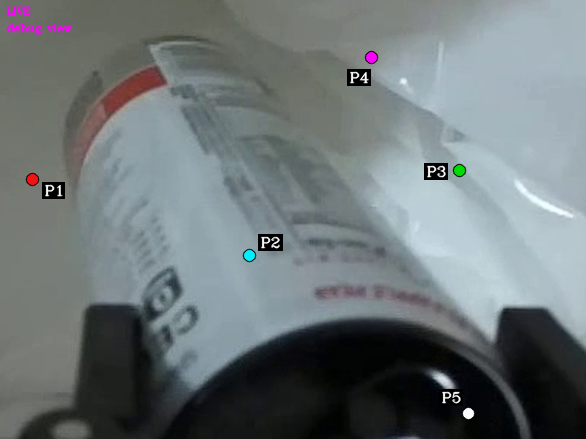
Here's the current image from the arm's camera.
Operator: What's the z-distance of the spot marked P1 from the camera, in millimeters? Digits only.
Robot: 475
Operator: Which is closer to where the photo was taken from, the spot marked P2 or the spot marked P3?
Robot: spot marked P2
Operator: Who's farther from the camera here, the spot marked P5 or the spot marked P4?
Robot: spot marked P4
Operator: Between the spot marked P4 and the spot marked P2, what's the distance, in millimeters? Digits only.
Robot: 348
